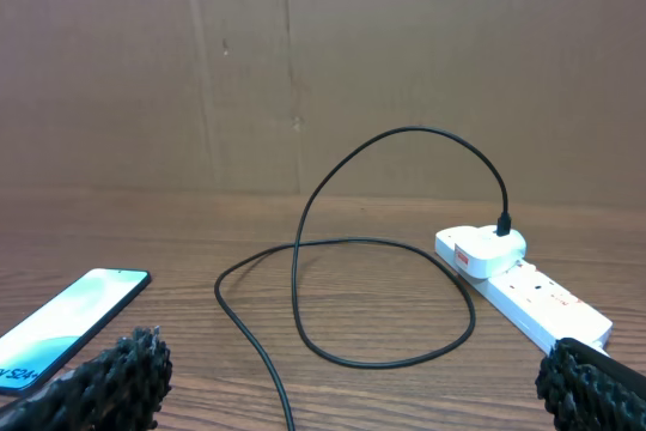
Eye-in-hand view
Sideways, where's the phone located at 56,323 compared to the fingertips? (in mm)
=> left 290 millimetres
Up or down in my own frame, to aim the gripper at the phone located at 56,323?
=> down
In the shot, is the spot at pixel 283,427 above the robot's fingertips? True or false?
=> false
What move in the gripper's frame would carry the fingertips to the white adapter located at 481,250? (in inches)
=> right 4.5 inches; down 4.8 inches; forward 10.4 inches
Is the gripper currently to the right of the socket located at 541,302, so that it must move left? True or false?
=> false
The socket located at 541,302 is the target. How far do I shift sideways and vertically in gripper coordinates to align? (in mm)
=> right 161 millimetres; down 150 millimetres
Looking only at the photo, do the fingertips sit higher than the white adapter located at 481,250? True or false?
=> false
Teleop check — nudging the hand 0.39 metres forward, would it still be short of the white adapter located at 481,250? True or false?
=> false
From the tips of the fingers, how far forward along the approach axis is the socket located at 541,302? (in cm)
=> approximately 21.9 centimetres
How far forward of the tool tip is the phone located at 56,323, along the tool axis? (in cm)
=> approximately 21.2 centimetres
